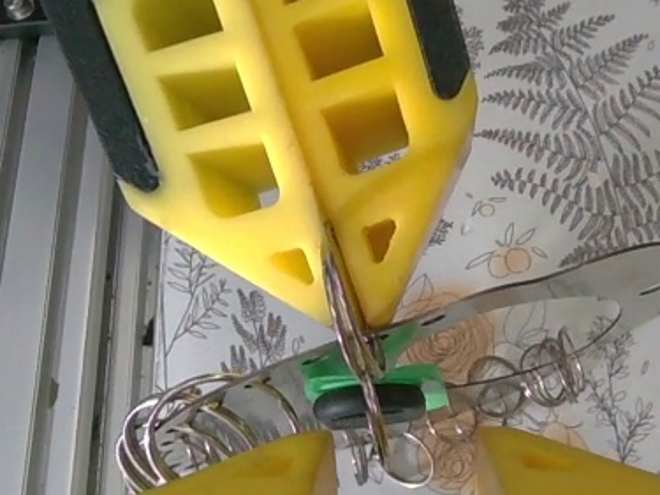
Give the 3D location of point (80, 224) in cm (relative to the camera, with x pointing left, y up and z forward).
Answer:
(10.6, 1.0, 30.6)

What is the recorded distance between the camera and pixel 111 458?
10.88 inches

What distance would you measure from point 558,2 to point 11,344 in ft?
0.921

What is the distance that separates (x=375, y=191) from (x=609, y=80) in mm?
237

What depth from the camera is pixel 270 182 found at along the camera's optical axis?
0.110 m

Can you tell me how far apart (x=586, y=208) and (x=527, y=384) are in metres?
0.077

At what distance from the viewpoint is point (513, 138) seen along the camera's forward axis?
0.948 ft

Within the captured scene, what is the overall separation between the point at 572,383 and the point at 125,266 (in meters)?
0.188

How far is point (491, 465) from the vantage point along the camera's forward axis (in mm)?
81

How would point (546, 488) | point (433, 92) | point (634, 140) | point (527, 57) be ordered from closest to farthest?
1. point (546, 488)
2. point (433, 92)
3. point (634, 140)
4. point (527, 57)

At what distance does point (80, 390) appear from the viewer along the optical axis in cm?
28.1

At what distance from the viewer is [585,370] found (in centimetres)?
25.4

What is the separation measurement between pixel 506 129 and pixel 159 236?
157 millimetres

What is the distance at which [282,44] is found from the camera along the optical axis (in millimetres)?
91

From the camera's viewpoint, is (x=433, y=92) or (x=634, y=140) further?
(x=634, y=140)

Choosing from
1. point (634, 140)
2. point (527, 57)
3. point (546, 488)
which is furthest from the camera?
point (527, 57)

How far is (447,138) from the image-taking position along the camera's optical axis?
0.094 m

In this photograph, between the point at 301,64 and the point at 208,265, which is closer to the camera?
the point at 301,64

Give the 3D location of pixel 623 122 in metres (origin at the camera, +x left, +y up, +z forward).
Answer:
(-0.127, 0.054, 0.284)

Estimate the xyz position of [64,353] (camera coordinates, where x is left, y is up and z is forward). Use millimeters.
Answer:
(105, -42, 288)

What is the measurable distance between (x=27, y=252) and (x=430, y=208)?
0.250 m

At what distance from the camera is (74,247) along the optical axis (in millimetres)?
302

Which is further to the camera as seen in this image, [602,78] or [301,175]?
[602,78]
